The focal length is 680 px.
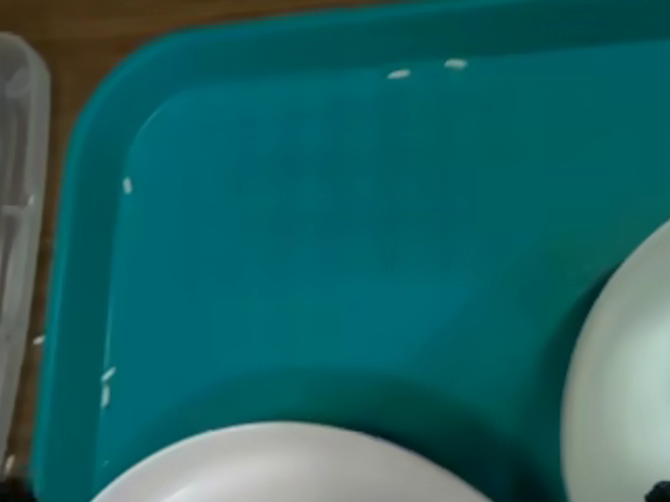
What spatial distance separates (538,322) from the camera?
198 millimetres

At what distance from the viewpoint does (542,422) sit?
7.56 inches

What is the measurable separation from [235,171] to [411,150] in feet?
0.206

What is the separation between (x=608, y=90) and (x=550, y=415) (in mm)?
99

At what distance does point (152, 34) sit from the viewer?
265mm

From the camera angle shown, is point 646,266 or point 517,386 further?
point 517,386

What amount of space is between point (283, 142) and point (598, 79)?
0.340 feet

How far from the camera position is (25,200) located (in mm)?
259

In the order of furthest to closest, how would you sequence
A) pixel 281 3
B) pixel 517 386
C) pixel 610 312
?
pixel 281 3 → pixel 517 386 → pixel 610 312

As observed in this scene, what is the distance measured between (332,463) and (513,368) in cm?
6.0

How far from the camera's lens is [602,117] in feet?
0.669

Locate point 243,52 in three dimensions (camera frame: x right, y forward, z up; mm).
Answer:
(-32, 239, 70)

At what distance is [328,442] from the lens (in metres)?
0.197

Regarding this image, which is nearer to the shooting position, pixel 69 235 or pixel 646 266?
pixel 646 266

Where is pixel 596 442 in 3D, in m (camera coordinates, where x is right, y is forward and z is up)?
(0.060, 0.153, -0.044)

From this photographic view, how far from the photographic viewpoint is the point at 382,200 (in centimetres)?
22.0

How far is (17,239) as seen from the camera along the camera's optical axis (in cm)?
25.7
